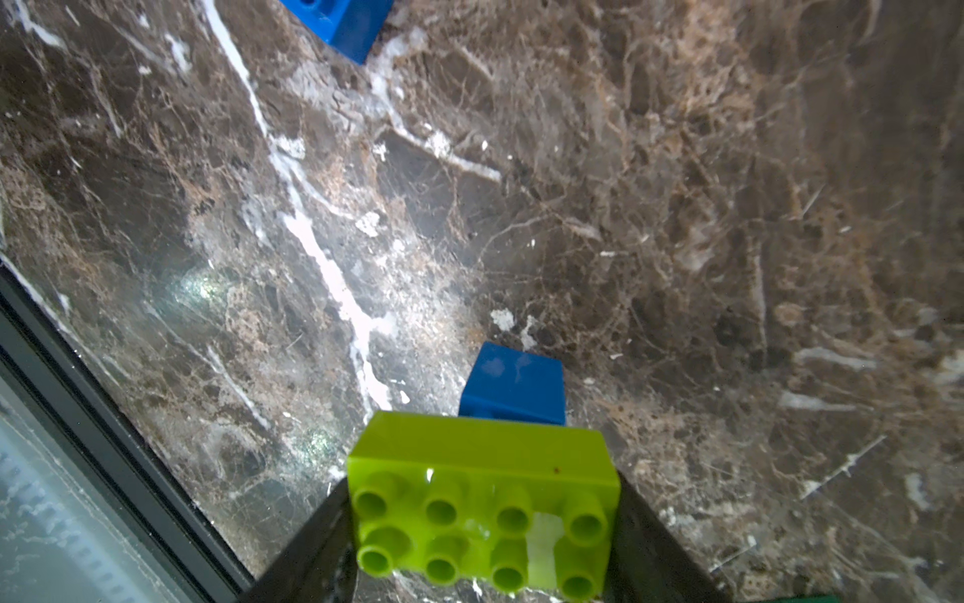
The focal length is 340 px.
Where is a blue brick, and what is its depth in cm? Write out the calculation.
Location: (513, 388)
Edges: (468, 378), (564, 387)
Apparent span = sqrt((564 - 468)^2 + (387 - 378)^2) = 96 px
Real span ≈ 3.3 cm
Depth = focal length * real span / apparent span = 340 * 3.3 / 96 = 11.7 cm
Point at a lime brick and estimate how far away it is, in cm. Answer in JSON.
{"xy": [487, 499], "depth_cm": 7.8}
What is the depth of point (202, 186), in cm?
14.2
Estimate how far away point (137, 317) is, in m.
0.169
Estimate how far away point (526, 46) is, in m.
0.107
